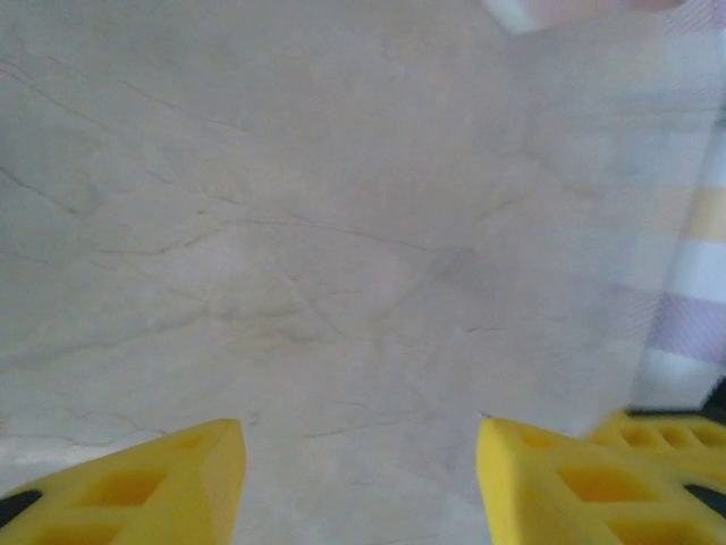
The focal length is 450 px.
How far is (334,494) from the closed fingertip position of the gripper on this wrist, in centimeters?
16.1

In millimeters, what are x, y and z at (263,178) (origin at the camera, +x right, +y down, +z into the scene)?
(-36, -36, 170)

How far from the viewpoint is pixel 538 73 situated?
28.7 centimetres

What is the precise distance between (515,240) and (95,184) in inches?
10.08

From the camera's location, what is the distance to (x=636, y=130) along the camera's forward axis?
1.390 feet

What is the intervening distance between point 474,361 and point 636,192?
11.80 inches

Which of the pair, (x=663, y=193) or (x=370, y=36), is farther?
(x=663, y=193)

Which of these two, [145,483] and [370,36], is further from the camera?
[370,36]

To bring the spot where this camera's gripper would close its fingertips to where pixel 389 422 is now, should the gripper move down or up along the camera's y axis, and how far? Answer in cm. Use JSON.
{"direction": "down", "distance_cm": 4.9}

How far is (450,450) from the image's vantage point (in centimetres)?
30.2

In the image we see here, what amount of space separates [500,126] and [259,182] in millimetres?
169

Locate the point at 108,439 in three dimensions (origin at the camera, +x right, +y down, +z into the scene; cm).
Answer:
(-8.4, 5.6, 14.9)

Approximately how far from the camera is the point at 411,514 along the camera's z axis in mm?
284

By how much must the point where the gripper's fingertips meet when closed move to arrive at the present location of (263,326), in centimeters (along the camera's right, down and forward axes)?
(-3.9, -1.4, 9.0)

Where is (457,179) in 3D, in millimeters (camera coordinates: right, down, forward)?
(57, -53, 251)

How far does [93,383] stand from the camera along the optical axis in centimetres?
14.3

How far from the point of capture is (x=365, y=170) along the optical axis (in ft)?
0.669

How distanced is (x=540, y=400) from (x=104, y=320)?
358 mm

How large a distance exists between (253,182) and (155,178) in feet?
0.117

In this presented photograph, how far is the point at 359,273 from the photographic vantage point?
21.3 cm

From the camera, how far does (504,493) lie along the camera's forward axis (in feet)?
0.256

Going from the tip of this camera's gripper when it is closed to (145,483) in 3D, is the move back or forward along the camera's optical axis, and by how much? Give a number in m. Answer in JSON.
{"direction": "back", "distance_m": 0.022}

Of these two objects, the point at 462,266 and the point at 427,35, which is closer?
the point at 427,35

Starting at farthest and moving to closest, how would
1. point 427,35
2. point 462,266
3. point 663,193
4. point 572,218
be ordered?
point 663,193, point 572,218, point 462,266, point 427,35

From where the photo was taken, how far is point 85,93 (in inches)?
5.01

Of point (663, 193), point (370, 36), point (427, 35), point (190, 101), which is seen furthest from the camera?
point (663, 193)

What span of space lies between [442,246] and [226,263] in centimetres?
13.1
